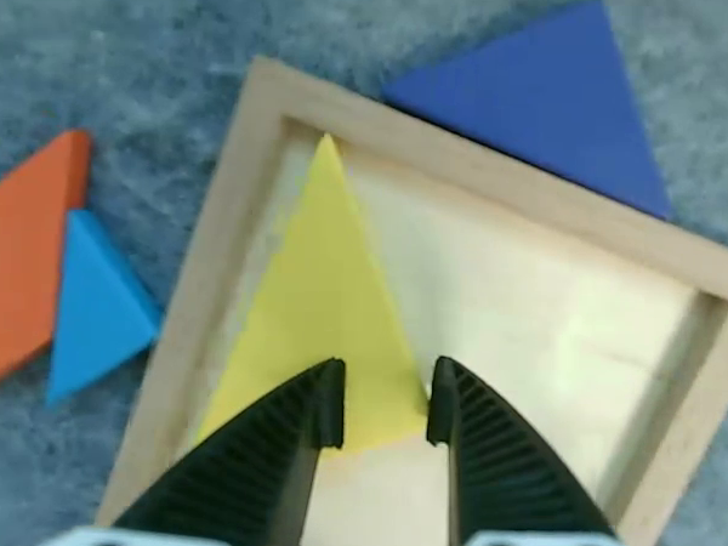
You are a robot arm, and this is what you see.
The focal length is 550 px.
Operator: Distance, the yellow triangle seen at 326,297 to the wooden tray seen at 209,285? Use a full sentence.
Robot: The segment joining the yellow triangle seen at 326,297 and the wooden tray seen at 209,285 has a length of 2.6 cm.
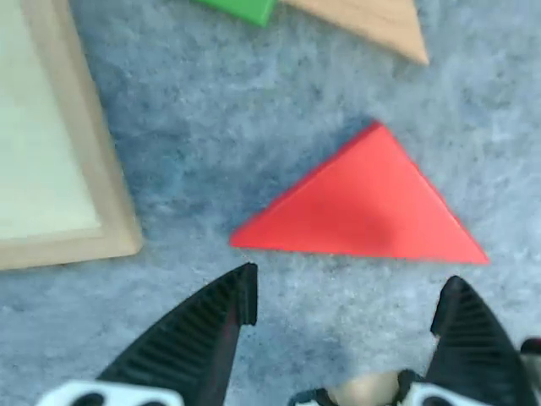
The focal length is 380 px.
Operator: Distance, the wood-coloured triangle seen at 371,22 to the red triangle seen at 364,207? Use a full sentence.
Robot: The segment joining the wood-coloured triangle seen at 371,22 and the red triangle seen at 364,207 has a length of 5.8 cm.
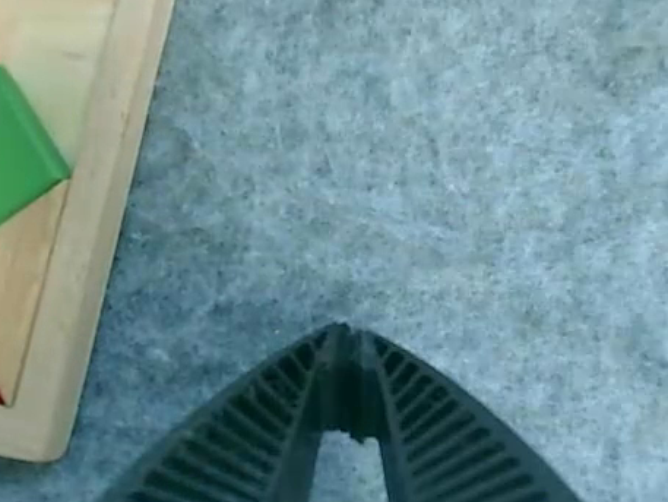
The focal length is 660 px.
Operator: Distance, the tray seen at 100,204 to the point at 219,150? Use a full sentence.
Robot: The segment joining the tray seen at 100,204 and the point at 219,150 has a length of 2.8 cm.
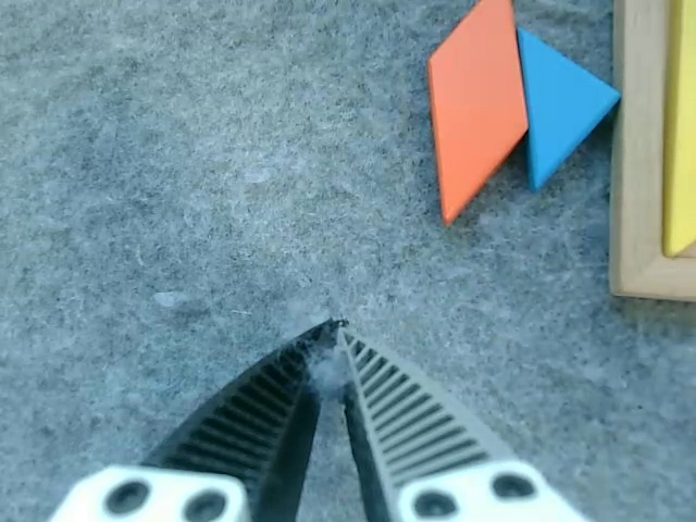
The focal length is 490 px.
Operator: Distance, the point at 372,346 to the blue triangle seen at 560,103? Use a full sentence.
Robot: The segment joining the point at 372,346 and the blue triangle seen at 560,103 has a length of 8.2 cm.
